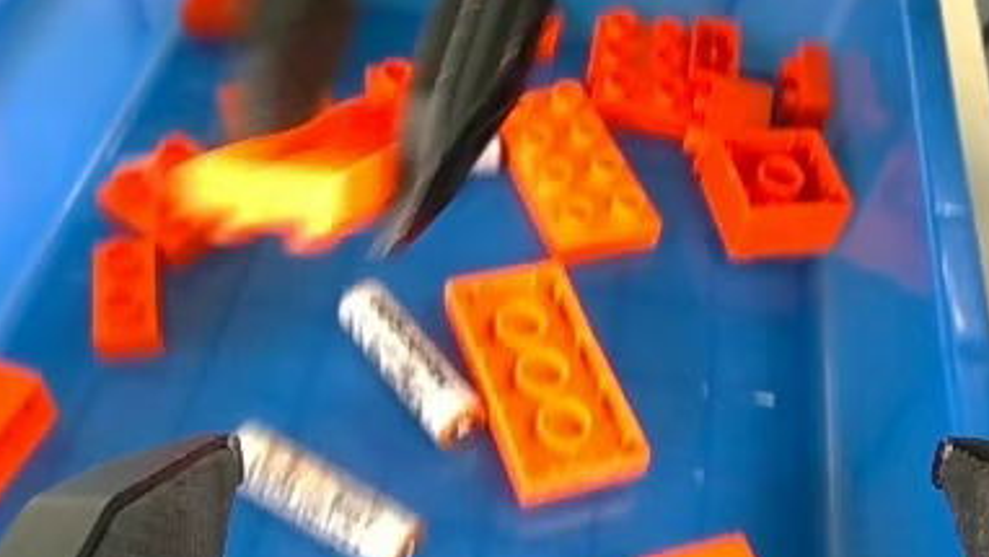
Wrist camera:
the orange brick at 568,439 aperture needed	3.0 cm
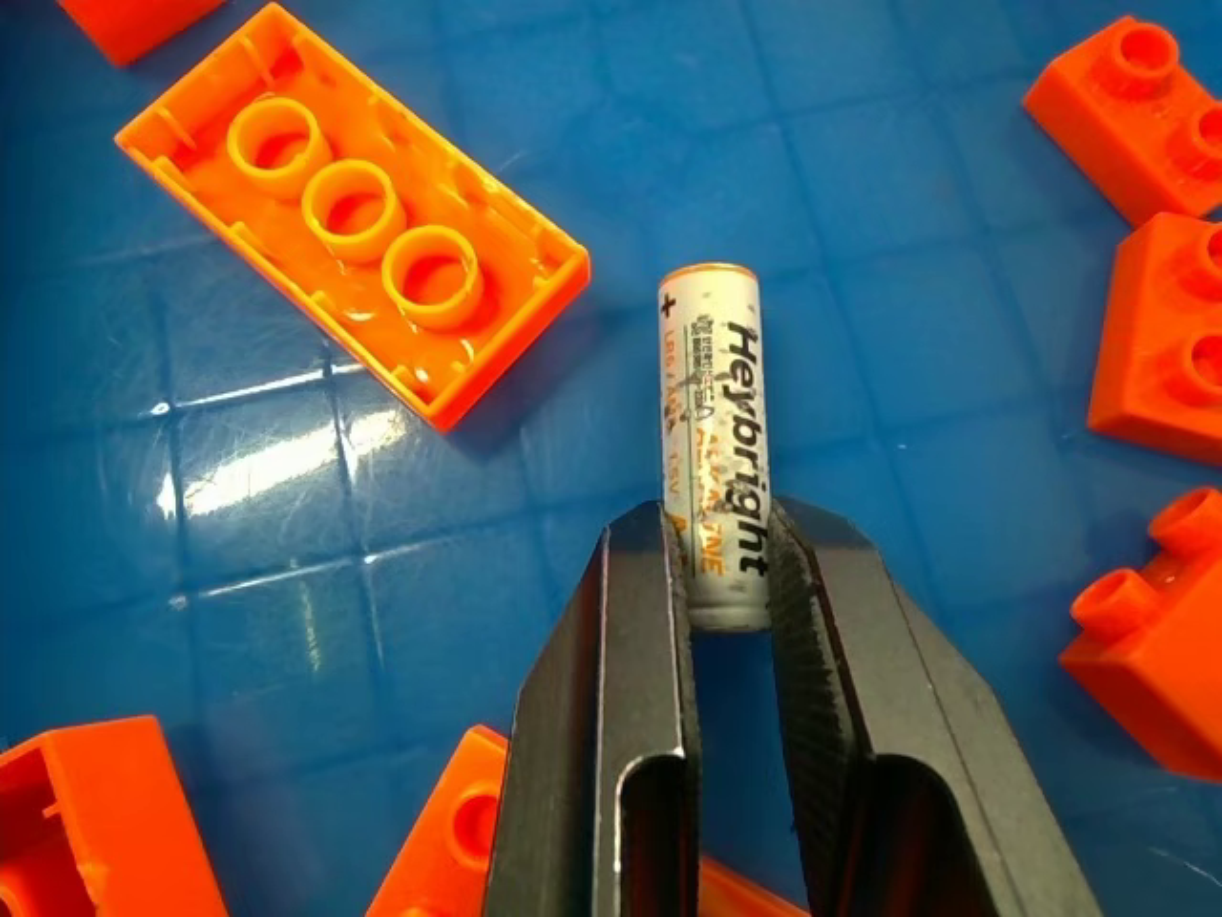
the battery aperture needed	1.3 cm
